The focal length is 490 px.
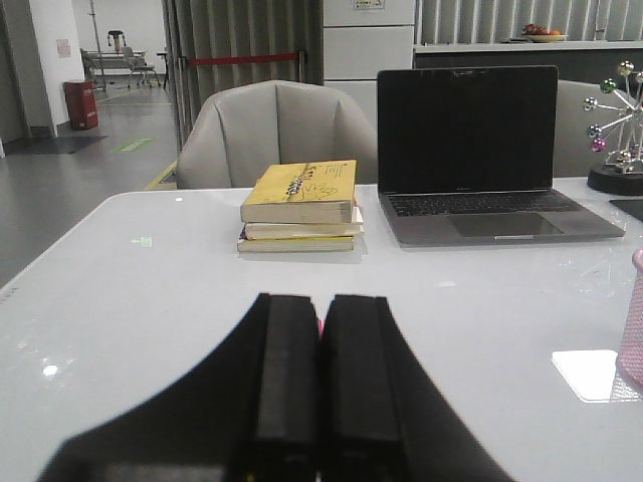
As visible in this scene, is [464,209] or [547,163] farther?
[547,163]

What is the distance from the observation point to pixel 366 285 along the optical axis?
55.8 cm

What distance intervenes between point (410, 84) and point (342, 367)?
0.772 m

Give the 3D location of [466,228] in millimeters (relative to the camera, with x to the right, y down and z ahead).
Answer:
(200, 14, 686)

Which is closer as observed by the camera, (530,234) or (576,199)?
(530,234)

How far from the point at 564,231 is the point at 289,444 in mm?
681

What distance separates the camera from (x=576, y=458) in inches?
12.92

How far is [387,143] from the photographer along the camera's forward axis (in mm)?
824

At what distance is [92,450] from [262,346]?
3.6 cm

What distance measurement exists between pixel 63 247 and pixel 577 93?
40.71 inches

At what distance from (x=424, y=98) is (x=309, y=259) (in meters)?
0.359

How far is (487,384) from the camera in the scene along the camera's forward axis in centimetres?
39.8

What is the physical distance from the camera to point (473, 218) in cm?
72.2

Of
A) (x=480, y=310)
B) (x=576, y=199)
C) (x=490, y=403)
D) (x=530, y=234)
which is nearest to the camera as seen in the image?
(x=490, y=403)

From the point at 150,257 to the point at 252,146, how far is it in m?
0.576

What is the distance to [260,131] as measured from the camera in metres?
1.179

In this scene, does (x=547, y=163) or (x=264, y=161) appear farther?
(x=264, y=161)

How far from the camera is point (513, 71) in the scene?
80.8 centimetres

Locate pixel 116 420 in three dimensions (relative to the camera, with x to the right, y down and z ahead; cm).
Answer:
(-2.8, 2.8, 6.8)

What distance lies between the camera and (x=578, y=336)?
45.7 centimetres

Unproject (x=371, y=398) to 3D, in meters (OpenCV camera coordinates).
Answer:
(0.008, 0.028, 0.078)

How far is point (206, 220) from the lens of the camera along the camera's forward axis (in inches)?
30.18

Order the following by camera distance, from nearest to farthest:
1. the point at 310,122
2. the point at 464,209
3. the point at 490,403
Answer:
the point at 490,403
the point at 464,209
the point at 310,122
